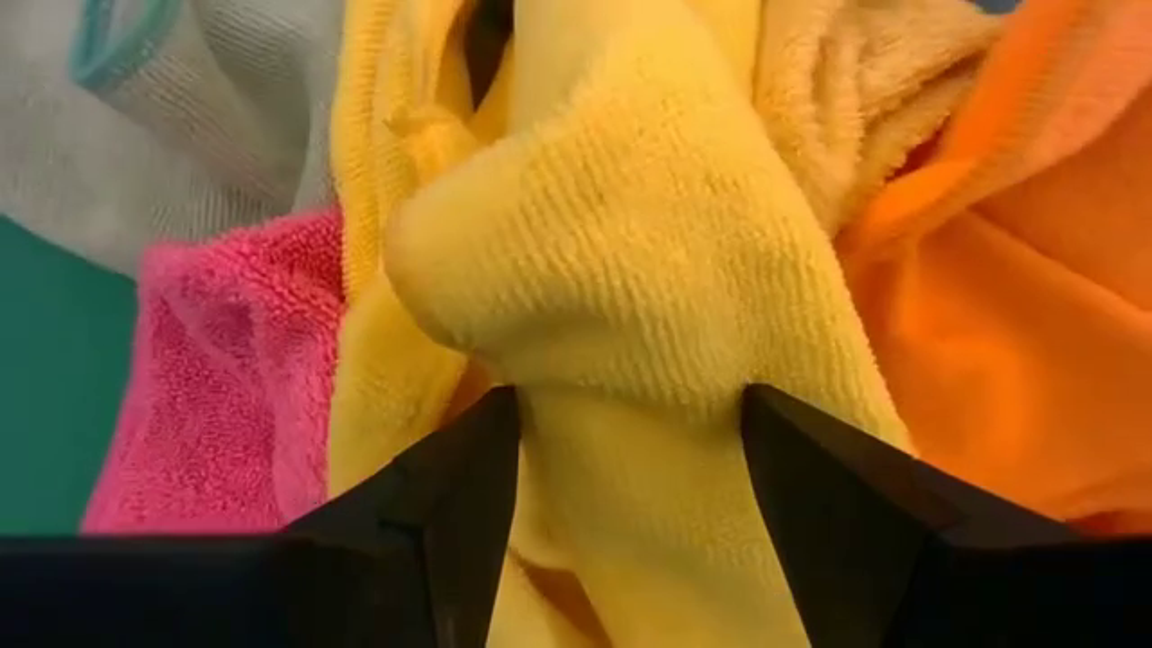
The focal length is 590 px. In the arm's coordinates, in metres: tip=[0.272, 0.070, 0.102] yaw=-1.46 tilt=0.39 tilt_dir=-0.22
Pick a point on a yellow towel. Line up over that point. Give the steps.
Yellow towel: pixel (629, 270)
Spot straight below the gripper: (627, 420)
Gap right in the picture ≈ -0.004 m
Gap up in the picture ≈ 0.026 m
Picture right, in the arm's axes = (cos(yaw), sin(yaw)) = (cos(-1.46), sin(-1.46)) = (0.111, -0.994)
Picture up, in the arm's axes = (-sin(yaw), cos(yaw)) = (0.994, 0.111)
Move = gap right · picture right + gap up · picture up = -0.004 · (0.111, -0.994) + 0.026 · (0.994, 0.111) = (0.025, 0.007) m
Target = tip + move = (0.272, 0.070) + (0.025, 0.007) = (0.297, 0.077) m
Distance to move = √(0.025² + 0.007²) = 0.026 m
Lined up already (within 0.02 m)? 0.026 ≥ 0.02, so no
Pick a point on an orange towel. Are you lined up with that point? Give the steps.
Orange towel: pixel (1008, 287)
Spot straight below the gripper: (627, 420)
Gap right in the picture ≈ 0.116 m
Gap up in the picture ≈ 0.028 m
Picture right, in the arm's axes = (cos(yaw), sin(yaw)) = (cos(-1.46), sin(-1.46)) = (0.111, -0.994)
Picture up, in the arm's axes = (-sin(yaw), cos(yaw)) = (0.994, 0.111)
Move = gap right · picture right + gap up · picture up = 0.116 · (0.111, -0.994) + 0.028 · (0.994, 0.111) = (0.041, -0.112) m
Target = tip + move = (0.272, 0.070) + (0.041, -0.112) = (0.313, -0.042) m
Distance to move = √(0.041² + (-0.112)²) = 0.119 m
Lined up (within 0.02 m)? 0.119 ≥ 0.02, so no
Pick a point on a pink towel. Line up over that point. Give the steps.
Pink towel: pixel (227, 377)
Spot straight below the gripper: (627, 420)
Gap right in the picture ≈ -0.101 m
Gap up in the picture ≈ 0.003 m
Picture right, in the arm's axes = (cos(yaw), sin(yaw)) = (cos(-1.46), sin(-1.46)) = (0.111, -0.994)
Picture up, in the arm's axes = (-sin(yaw), cos(yaw)) = (0.994, 0.111)
Move = gap right · picture right + gap up · picture up = -0.101 · (0.111, -0.994) + 0.003 · (0.994, 0.111) = (-0.008, 0.101) m
Target = tip + move = (0.272, 0.070) + (-0.008, 0.101) = (0.264, 0.171) m
Distance to move = √((-0.008)² + 0.101²) = 0.101 m
Lined up already (within 0.02 m)? 0.101 ≥ 0.02, so no
